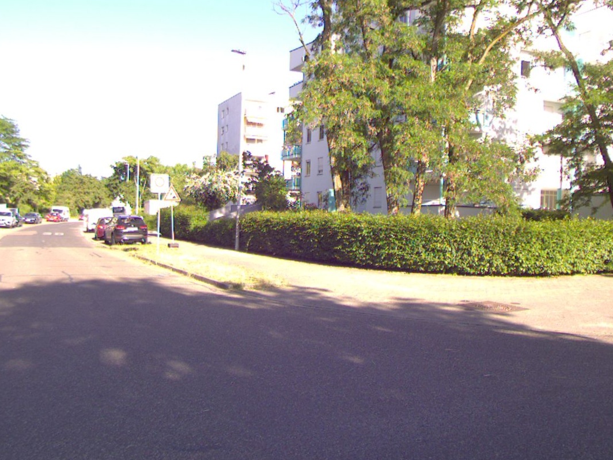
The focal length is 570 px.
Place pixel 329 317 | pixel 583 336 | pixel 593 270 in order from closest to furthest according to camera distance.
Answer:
1. pixel 583 336
2. pixel 329 317
3. pixel 593 270

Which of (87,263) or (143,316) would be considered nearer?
(143,316)

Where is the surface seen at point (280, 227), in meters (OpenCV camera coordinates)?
(-1.00, -0.08, 21.41)

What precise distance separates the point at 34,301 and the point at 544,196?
40.2 meters

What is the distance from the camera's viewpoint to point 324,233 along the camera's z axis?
1859 cm

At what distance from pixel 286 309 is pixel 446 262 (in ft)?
29.0

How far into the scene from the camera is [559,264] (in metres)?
16.1

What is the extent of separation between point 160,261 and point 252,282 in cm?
616

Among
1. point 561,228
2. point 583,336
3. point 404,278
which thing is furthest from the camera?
point 561,228

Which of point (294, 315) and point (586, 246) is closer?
point (294, 315)

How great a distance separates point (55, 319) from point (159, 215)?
102 feet

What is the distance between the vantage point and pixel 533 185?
38374 millimetres

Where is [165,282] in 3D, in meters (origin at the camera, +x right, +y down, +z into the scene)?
(-3.32, 1.17, 13.08)

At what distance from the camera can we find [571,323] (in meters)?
9.67

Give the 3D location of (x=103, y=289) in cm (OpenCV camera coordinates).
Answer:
(-411, 117, 1128)

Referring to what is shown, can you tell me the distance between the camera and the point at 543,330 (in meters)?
8.99

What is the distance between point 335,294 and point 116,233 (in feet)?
64.9

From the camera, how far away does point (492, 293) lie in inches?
484

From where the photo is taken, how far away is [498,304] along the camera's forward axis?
1101 centimetres

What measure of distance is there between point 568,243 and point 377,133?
939 cm

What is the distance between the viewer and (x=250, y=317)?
890cm

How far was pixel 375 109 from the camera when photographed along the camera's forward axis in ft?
66.0
